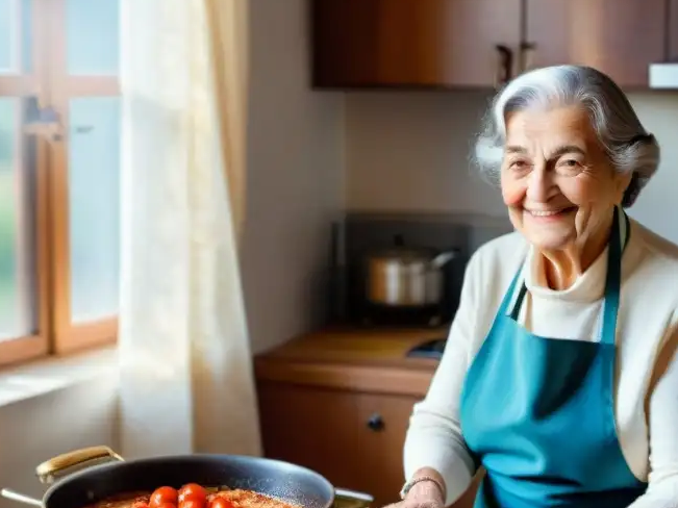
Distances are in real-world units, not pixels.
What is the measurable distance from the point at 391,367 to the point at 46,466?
52.1 inches

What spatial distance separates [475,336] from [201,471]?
50 cm

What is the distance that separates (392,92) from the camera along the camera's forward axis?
12.2 feet

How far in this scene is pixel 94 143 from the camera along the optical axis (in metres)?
2.92

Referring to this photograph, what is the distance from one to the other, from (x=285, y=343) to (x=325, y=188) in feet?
1.58

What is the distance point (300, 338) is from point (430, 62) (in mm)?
764

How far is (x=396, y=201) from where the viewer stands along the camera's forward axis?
3.71m

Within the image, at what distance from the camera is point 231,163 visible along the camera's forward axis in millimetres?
2965

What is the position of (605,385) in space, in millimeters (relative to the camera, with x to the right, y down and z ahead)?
(387, 191, 1965)

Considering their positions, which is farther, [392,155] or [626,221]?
[392,155]

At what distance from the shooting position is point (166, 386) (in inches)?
108

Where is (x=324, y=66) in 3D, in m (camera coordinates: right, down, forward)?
(-0.04, -0.47, 3.45)

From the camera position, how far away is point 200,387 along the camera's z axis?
288cm

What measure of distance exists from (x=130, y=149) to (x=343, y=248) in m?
1.13

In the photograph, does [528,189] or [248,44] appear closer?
[528,189]

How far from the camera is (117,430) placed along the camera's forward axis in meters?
2.78

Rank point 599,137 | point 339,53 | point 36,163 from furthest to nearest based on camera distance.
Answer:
point 339,53
point 36,163
point 599,137

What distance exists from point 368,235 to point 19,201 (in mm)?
1212

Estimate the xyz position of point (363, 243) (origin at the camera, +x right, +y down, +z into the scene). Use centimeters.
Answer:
(7, -3, 372)

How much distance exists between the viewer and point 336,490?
179 cm

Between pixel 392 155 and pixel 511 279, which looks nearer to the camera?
pixel 511 279

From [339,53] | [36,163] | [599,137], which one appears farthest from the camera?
[339,53]

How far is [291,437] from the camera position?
3.16 m
